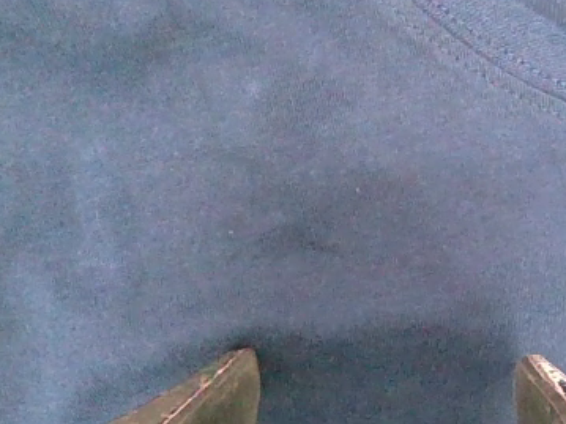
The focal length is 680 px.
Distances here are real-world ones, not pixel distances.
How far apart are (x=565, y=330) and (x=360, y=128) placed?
0.217 feet

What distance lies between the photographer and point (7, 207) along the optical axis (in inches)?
5.99

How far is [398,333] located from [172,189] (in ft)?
0.189

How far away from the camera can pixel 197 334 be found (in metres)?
0.153

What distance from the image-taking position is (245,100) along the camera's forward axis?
0.146m

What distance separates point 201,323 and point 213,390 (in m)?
0.034

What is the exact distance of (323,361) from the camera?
0.498ft

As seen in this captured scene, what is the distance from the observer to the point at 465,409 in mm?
151

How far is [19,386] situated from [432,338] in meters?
0.090

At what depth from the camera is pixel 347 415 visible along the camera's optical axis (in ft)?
0.502

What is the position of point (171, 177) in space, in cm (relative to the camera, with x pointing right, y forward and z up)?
(-2.2, 14.9, 0.7)

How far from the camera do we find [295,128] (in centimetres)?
14.6

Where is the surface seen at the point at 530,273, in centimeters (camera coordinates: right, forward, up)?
(5.6, 14.8, -1.4)

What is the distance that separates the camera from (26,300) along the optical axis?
0.509ft

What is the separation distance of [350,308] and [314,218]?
0.072 ft

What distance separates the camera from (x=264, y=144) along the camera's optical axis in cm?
14.7

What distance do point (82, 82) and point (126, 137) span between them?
0.014 meters

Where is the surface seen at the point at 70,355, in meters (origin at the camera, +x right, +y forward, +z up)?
(-0.045, 0.156, -0.031)
